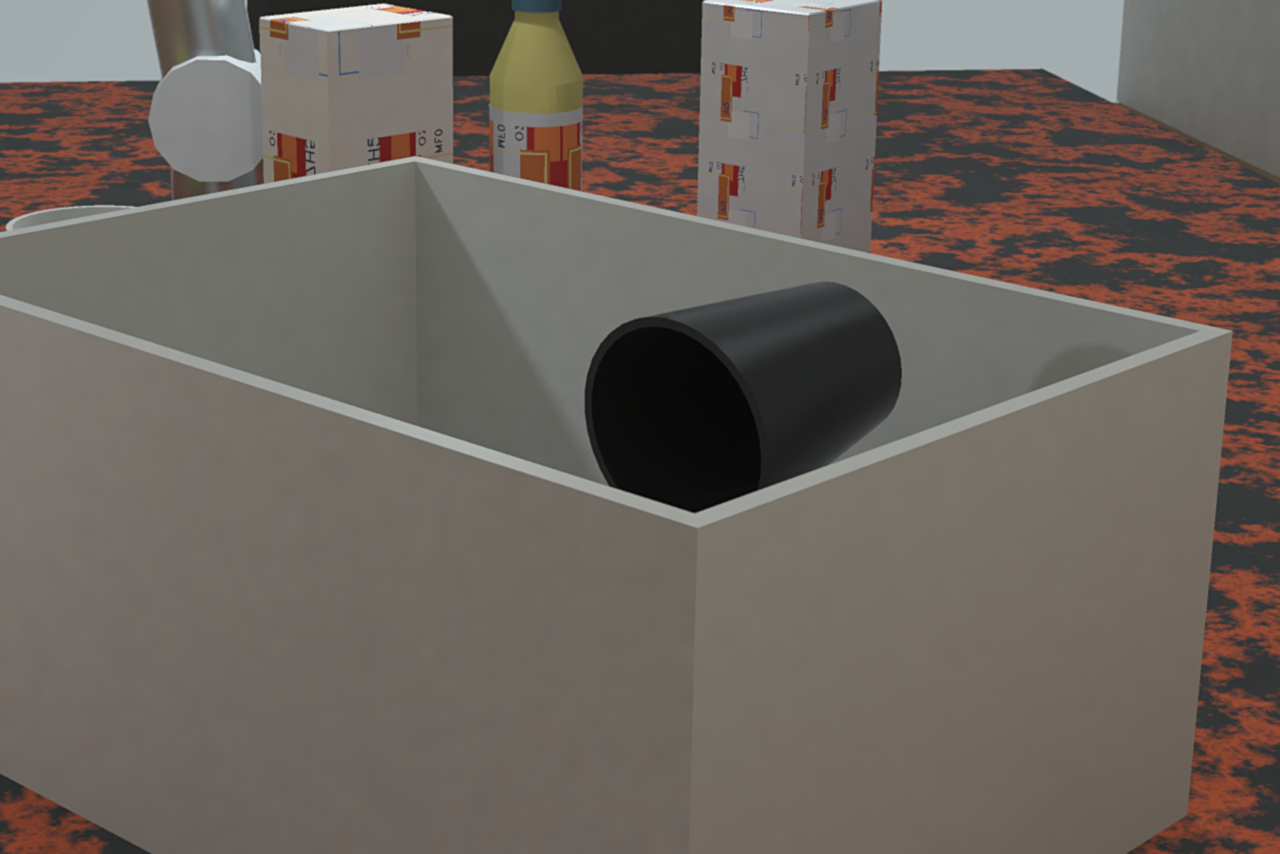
Input: What's the depth to the surface at (891,797)? Round it.
Output: The surface at (891,797) lies at roughly 0.7 meters from the camera.
Input: Along the viewing direction, how far away is the cup near (701,417)? Round it.
Output: From the viewpoint of this photo, the cup near (701,417) is 0.8 meters away.
Input: Work out how far the box near (790,117) is from the cup near (701,417). Round it.
Output: The distance from the box near (790,117) to the cup near (701,417) is 0.6 meters.
Input: Distance from camera to the surface at (593,136): does it exceed 3 meters? Write 1 for yes and 0 for no.
Output: 0
Input: What is the distance between the camera and the box near (790,117)? Round it.
Output: The camera sees the box near (790,117) at a depth of 1.3 meters.
Input: please estimate depth for the surface at (255,181)
Round it.
Output: From the look of it, the surface at (255,181) is 1.5 meters from the camera.
Input: how far away is the surface at (457,391) from the camera in this shot
Round it.
Output: The surface at (457,391) sits 1.0 meters from the camera.
Input: Of the surface at (1233,138) and the surface at (327,83), is the latter farther from the camera? Write 1 for yes and 0 for no.
Output: 0
